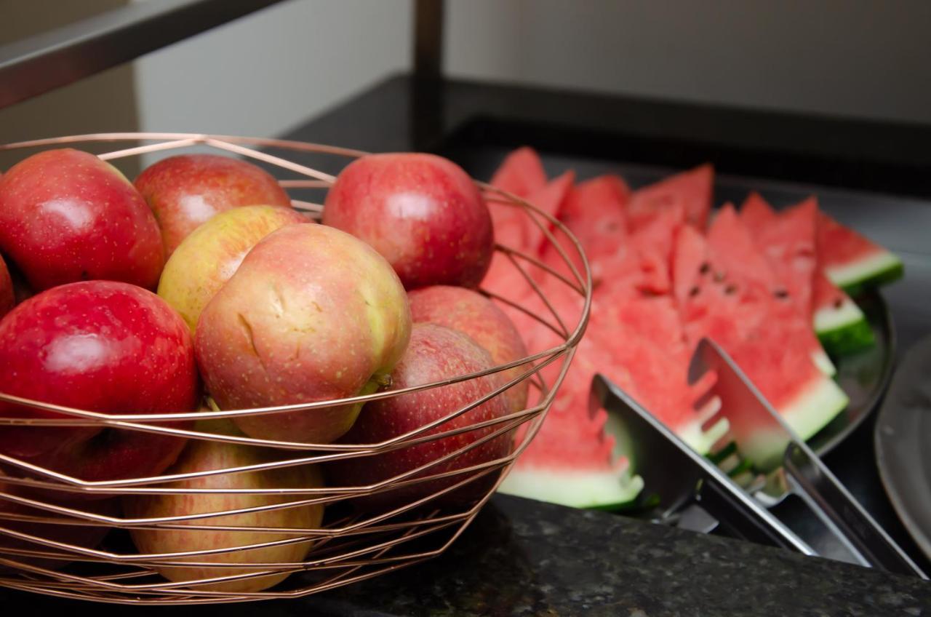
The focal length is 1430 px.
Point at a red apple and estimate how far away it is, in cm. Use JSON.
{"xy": [302, 332], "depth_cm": 48.0}
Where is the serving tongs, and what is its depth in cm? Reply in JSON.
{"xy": [685, 477], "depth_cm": 63.0}
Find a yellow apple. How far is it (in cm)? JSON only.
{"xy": [227, 503], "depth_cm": 49.5}
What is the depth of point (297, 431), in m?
0.483
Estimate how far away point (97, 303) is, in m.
0.483
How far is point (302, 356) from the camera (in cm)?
47.9
